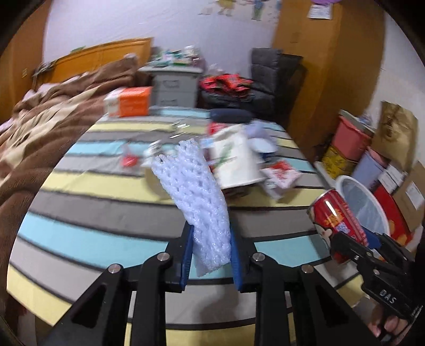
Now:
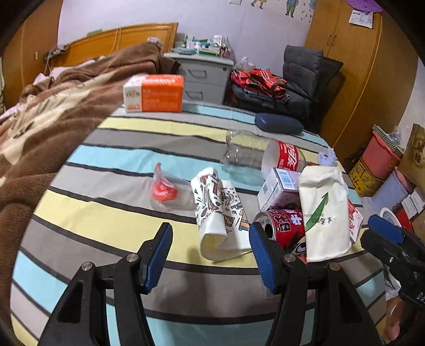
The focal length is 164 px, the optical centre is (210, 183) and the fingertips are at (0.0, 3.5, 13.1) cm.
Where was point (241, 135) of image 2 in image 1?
[193, 126]
